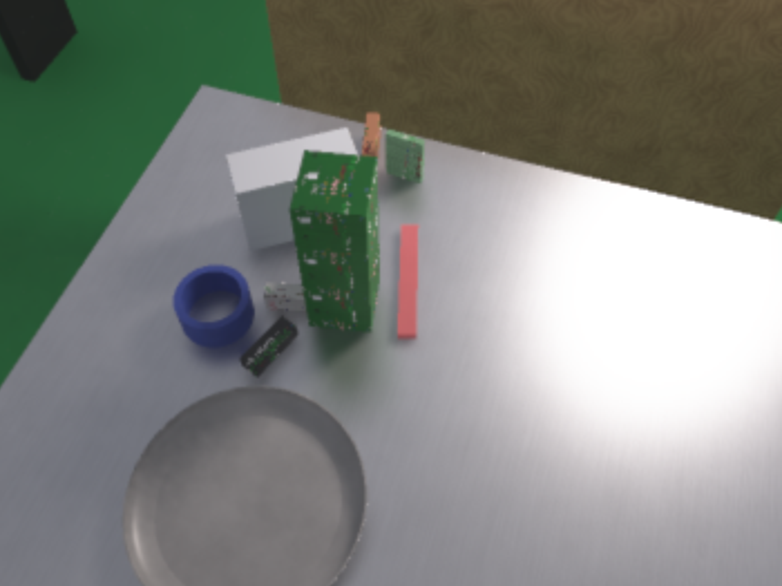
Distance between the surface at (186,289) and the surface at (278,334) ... 134 millimeters
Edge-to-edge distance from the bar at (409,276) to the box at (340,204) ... 26 millimeters
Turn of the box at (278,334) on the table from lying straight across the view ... 52°
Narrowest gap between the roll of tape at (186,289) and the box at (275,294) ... 16 millimeters
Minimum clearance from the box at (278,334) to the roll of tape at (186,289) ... 29 millimeters
